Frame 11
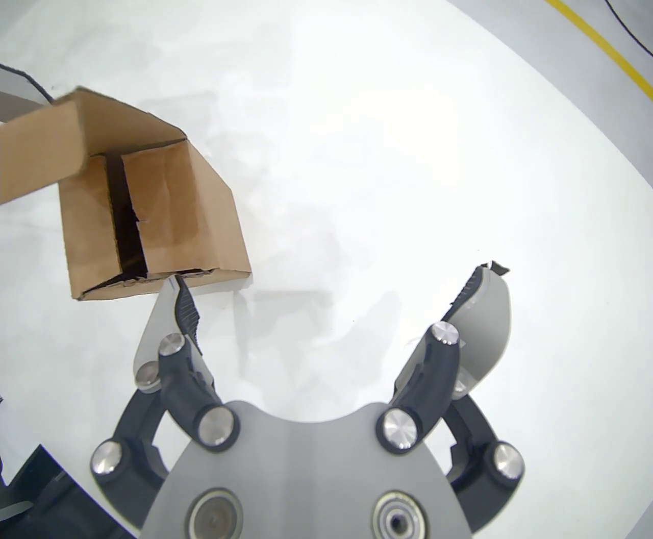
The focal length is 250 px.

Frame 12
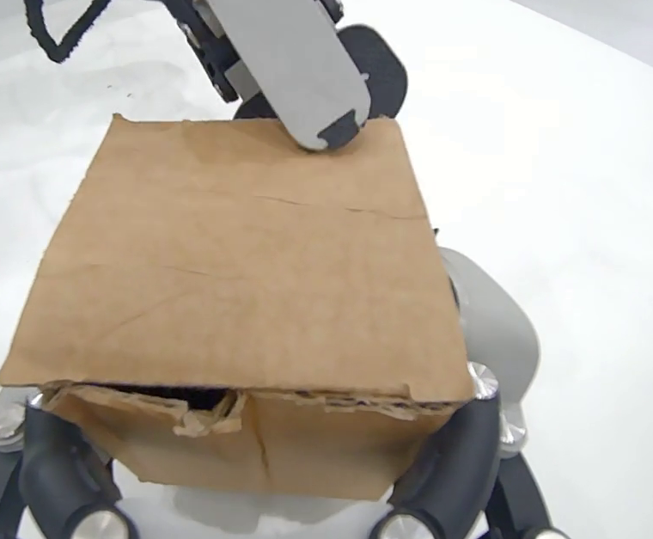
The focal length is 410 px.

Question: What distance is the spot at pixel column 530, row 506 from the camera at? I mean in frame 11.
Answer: 20.1cm

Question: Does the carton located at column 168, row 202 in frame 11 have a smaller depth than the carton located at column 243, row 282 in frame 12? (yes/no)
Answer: no

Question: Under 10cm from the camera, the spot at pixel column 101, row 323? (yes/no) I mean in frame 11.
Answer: no

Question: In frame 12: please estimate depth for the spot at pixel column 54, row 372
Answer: 6.7cm

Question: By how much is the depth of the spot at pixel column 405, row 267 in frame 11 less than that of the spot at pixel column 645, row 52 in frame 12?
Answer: 163.1cm

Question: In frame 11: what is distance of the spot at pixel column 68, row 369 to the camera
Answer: 20.7cm

